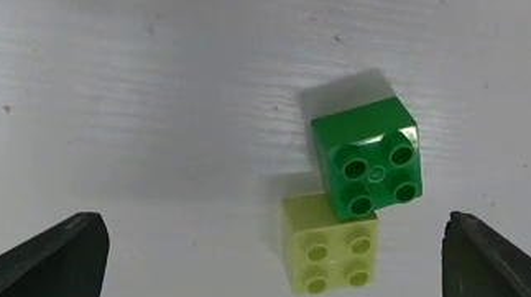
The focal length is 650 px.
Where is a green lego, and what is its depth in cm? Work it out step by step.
Position in the image: (369, 155)
Edge pixels: (356, 107), (385, 207)
Apparent size = √((385 - 356)² + (207 - 107)²) = 104 px
Actual size ≈ 3.5 cm
Depth = focal length · actual size / apparent size = 650 · 3.5 / 104 = 21.9 cm
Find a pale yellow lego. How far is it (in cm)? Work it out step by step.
Position in the image: (331, 240)
Edge pixels: (283, 244), (377, 244)
Apparent size = 377 - 283 = 94 px
Actual size ≈ 3.3 cm
Depth = focal length · actual size / apparent size = 650 · 3.3 / 94 = 22.8 cm
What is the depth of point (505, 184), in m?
0.258
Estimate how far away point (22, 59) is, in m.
0.189
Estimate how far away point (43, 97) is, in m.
0.196
